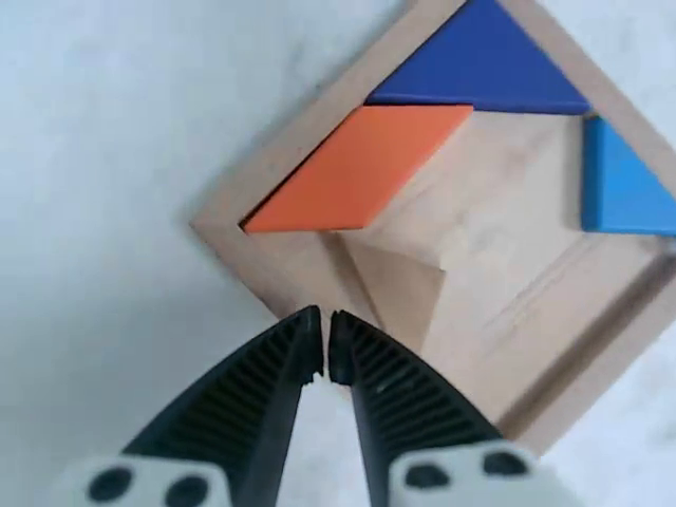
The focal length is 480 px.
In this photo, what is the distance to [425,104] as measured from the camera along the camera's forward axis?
147 millimetres

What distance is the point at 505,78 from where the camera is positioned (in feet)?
0.485

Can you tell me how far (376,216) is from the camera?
0.502 ft

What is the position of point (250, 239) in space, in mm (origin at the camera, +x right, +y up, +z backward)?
(-25, 2, -145)

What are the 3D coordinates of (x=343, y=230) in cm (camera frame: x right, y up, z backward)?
(0.4, 0.5, -15.2)

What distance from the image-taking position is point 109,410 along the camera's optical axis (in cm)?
14.8

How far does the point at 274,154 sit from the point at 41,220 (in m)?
0.074

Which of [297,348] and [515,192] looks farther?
[515,192]

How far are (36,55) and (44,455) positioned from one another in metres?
0.123

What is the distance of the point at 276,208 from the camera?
143mm

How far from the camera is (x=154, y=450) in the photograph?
0.080 meters

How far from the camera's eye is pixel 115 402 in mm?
148

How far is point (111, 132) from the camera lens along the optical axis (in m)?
0.149

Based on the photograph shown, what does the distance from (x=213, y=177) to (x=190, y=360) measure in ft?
0.189

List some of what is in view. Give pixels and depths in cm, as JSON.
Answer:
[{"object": "dark blue triangle", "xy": [481, 63], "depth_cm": 14.8}, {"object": "light blue triangle", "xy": [623, 180], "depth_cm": 14.9}, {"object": "plain wood-coloured triangle", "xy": [407, 290], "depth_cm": 15.4}, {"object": "orange parallelogram", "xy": [359, 170], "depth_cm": 14.5}]

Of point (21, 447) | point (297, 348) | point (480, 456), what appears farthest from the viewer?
point (21, 447)

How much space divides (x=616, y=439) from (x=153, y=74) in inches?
7.50

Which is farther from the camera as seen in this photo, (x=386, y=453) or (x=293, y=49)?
(x=293, y=49)
